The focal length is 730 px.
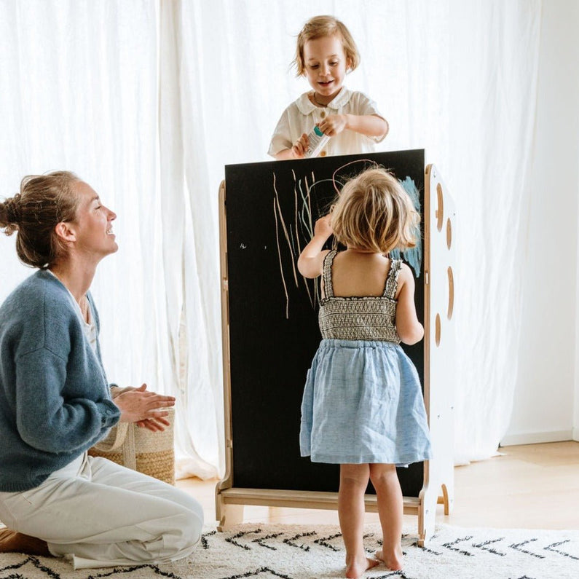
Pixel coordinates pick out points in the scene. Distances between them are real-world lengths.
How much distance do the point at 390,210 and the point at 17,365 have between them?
821 mm

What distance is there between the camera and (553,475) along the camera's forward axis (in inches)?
96.0

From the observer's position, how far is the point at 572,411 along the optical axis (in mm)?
2967

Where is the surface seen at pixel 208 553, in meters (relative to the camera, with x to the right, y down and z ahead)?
(-0.19, 0.61, 1.70)

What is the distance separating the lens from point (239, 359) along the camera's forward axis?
1900mm

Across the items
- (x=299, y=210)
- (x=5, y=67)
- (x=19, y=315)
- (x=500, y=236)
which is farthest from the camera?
(x=500, y=236)

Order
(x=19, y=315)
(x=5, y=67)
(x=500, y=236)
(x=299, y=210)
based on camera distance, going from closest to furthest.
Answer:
(x=19, y=315) < (x=299, y=210) < (x=5, y=67) < (x=500, y=236)

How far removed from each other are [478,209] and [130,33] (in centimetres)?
136

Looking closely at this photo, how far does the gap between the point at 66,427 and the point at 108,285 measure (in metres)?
1.04

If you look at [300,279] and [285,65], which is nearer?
[300,279]

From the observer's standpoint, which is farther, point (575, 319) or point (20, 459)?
point (575, 319)

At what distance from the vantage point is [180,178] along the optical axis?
8.46ft

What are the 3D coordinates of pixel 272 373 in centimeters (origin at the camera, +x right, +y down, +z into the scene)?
(-4, 21, 188)

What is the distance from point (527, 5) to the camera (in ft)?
8.93

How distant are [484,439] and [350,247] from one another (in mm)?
1428

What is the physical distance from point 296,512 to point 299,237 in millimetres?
820

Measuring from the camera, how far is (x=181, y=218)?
2568 mm

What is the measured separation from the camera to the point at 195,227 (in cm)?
253

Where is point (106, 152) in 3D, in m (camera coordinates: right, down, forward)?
(-0.61, -0.46, 2.45)

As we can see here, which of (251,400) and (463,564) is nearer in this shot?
(463,564)

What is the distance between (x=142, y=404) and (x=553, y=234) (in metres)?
1.95

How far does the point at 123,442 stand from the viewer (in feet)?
6.54

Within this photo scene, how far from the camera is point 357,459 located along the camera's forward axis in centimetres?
150
